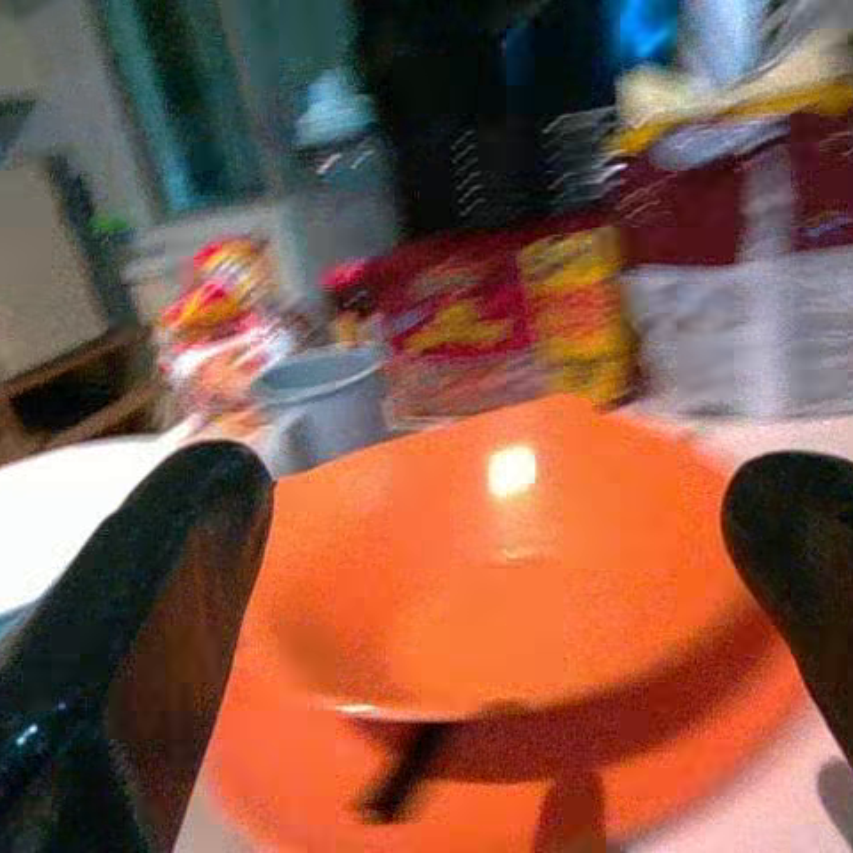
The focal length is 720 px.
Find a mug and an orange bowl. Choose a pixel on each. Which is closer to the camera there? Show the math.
Mug: pixel (326, 395), depth ~ 38.6 cm
Orange bowl: pixel (523, 558), depth ~ 31.1 cm
Compare the depths: 31.1 < 38.6
Closer to the camera: orange bowl
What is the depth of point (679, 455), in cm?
27.8
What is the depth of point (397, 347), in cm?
51.4
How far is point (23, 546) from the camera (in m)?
0.36
